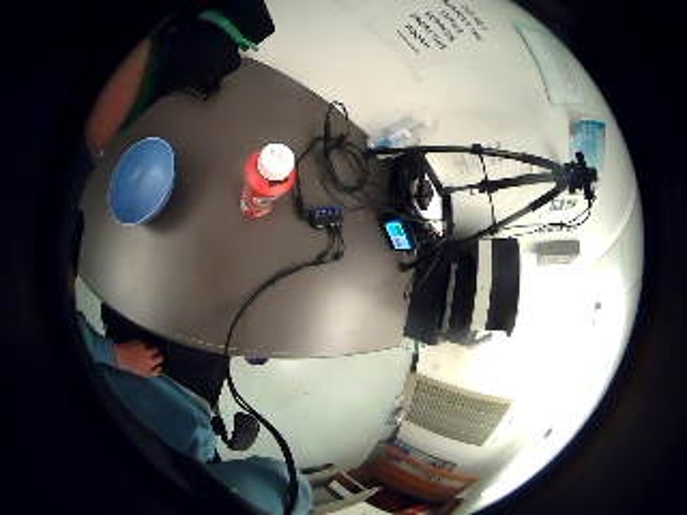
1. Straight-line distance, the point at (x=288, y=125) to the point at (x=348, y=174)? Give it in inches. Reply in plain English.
Just about 8.8 inches.
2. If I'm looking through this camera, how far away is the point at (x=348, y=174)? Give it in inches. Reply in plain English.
18.3 inches from the camera.
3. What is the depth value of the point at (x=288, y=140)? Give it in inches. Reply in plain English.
About 12.1 inches.
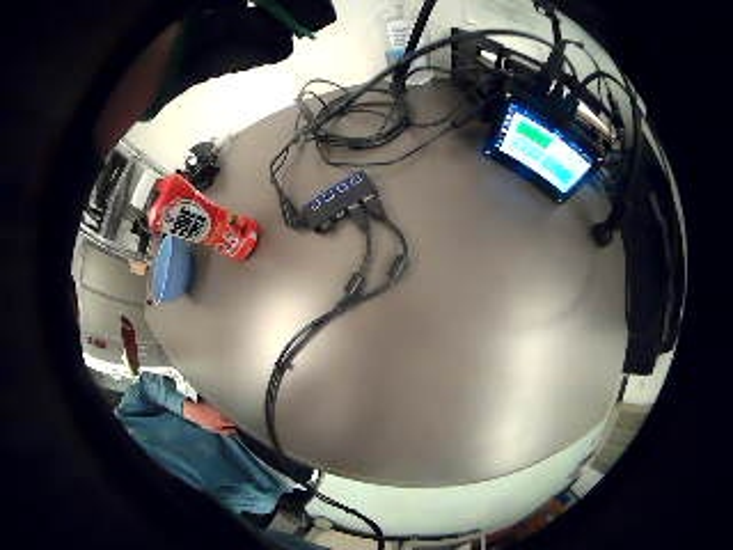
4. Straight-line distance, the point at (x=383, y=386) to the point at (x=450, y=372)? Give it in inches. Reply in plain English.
Just about 2.6 inches.
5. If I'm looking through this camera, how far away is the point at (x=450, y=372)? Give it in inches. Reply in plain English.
5.4 inches from the camera.
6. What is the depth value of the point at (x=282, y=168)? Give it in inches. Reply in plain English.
About 10.1 inches.
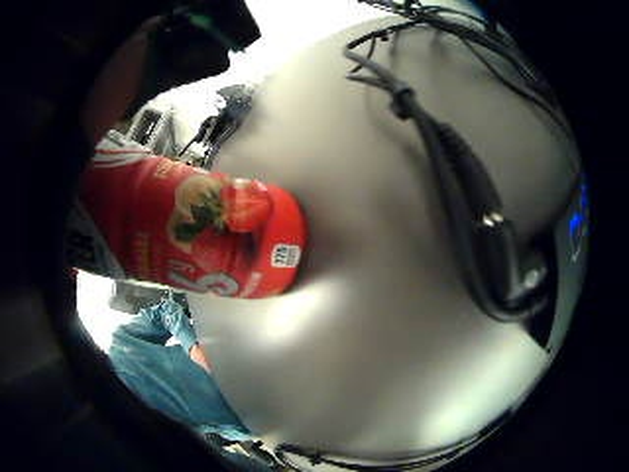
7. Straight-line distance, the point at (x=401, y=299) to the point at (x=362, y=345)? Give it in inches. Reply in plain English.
Just about 1.0 inches.
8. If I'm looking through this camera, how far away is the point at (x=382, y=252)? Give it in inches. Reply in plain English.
2.2 inches from the camera.
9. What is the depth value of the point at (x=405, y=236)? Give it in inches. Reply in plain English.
About 2.0 inches.
